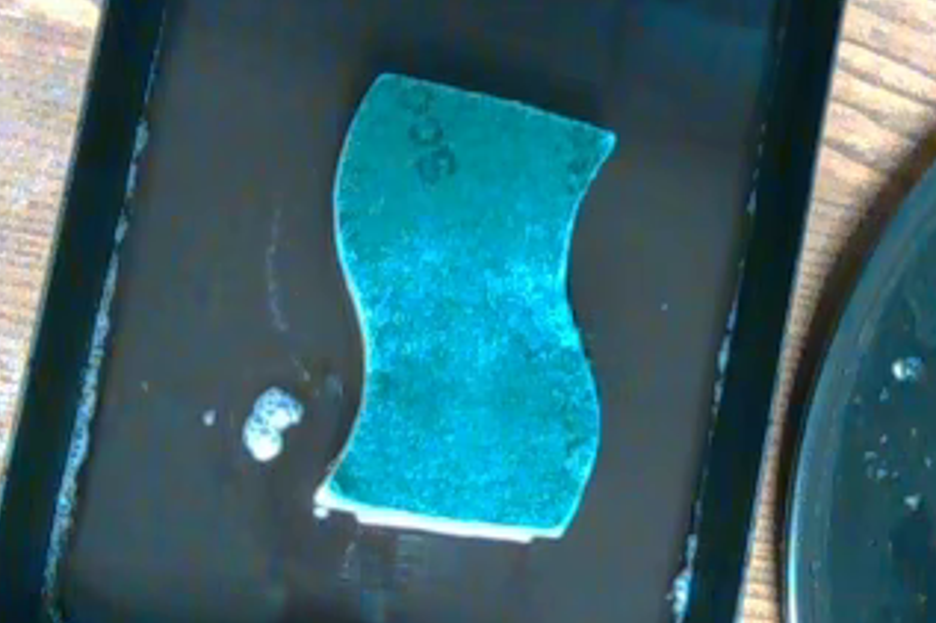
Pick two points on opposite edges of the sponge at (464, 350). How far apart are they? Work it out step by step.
Real size ≈ 12.7 cm
Edges: (454, 533), (479, 97)
Apparent size = √((479 − 454)² + (533 − 97)²) = 437 px
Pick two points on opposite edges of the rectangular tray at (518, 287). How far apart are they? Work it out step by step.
Real size ≈ 19.3 cm
Edges: (63, 209), (779, 332)
Apparent size = √((779 − 63)² + (332 − 209)²) = 726 px
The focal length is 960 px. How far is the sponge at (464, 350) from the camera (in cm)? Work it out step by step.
Distance from the camera = focal length × real size ÷ apparent size = 960 × 12.7 ÷ 437 = 27.9 cm
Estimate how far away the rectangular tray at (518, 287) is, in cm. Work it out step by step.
Distance from the camera = focal length × real size ÷ apparent size = 960 × 19.3 ÷ 726 = 25.5 cm
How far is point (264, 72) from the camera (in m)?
0.269
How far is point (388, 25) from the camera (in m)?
0.277
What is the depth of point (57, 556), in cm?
25.2
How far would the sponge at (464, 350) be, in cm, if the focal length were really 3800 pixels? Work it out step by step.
Distance from the camera = focal length × real size ÷ apparent size = 3800 × 12.7 ÷ 437 = 110.4 cm
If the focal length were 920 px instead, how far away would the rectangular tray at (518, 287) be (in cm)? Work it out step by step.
Distance from the camera = focal length × real size ÷ apparent size = 920 × 19.3 ÷ 726 = 24.5 cm
